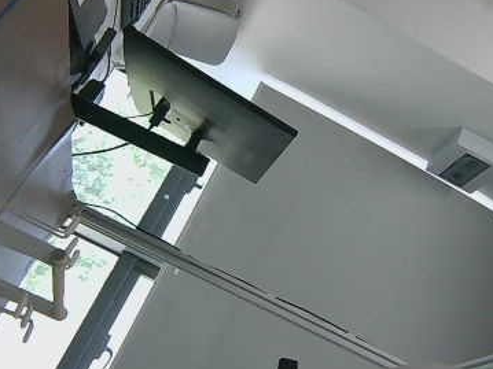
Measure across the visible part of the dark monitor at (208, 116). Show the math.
Actual size ≈ 31.3 cm
Edges: (125, 65), (274, 158)
Size in the image = sqrt((274 - 125)^2 + (158 - 65)^2) = 176 px
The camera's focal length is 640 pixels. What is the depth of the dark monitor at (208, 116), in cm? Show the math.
Distance = focal length * actual size / size in the image = 640 * 31.3 / 176 = 113.8 cm
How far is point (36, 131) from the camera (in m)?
0.937
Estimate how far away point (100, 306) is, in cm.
266.4
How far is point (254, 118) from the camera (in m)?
1.033
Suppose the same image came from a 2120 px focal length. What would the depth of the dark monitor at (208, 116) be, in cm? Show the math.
Distance = focal length * actual size / size in the image = 2120 * 31.3 / 176 = 377.0 cm
